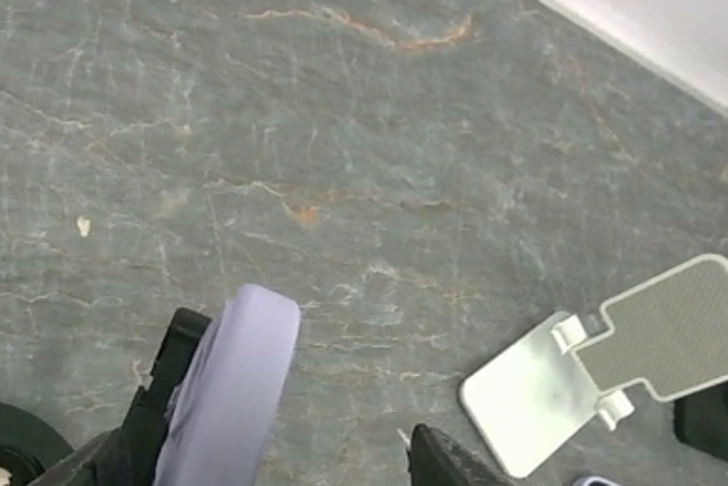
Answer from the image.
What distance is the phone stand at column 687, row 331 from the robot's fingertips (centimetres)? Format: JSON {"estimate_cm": 32.5}
